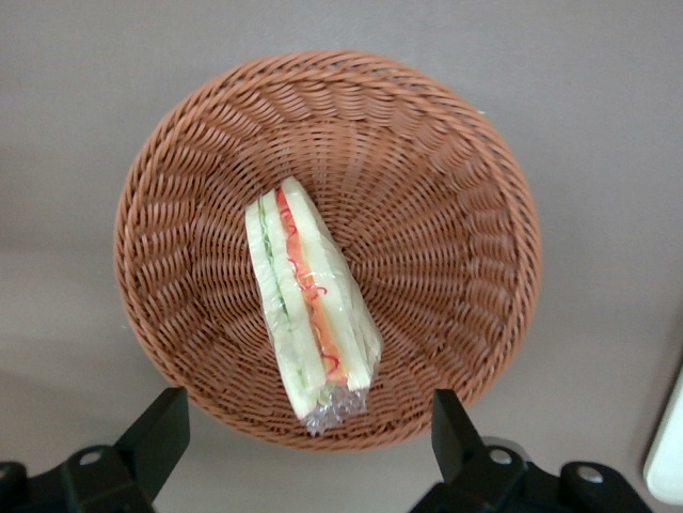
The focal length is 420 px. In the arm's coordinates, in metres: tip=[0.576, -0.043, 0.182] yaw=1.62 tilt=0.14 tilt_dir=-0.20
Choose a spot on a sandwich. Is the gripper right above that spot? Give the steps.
Sandwich: pixel (307, 310)
Where the gripper would land: (327, 309)
Gap right in the image ≈ -0.011 m
Gap up in the image ≈ -0.002 m
Image right, in the arm's axes = (cos(yaw), sin(yaw)) = (cos(1.62), sin(1.62)) = (-0.049, 0.999)
Image up, in the arm's axes = (-sin(yaw), cos(yaw)) = (-0.999, -0.049)
Move = gap right × image right + gap up × image up = -0.011 × (-0.049, 0.999) + (-0.002) × (-0.999, -0.049) = (0.003, -0.011) m
Target = tip + move = (0.576, -0.043) + (0.003, -0.011) = (0.579, -0.054) m
Distance to move = √(0.003² + (-0.011)²) = 0.011 m
Lined up (within 0.02 m)? 0.011 < 0.02, so yes
